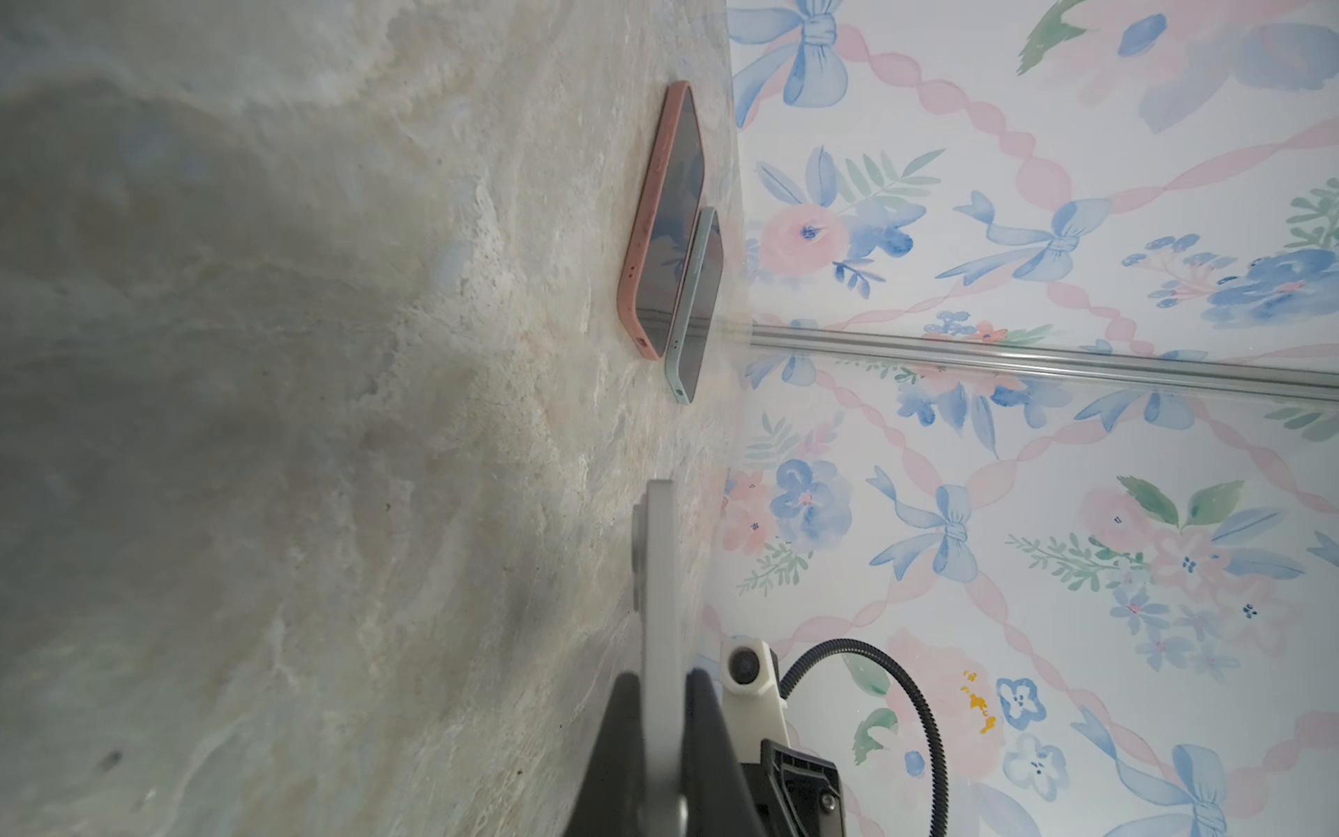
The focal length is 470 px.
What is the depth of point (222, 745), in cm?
9.6
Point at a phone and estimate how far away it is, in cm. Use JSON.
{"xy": [671, 193], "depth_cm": 28.5}
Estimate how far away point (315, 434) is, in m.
0.11
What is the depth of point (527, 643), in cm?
21.1
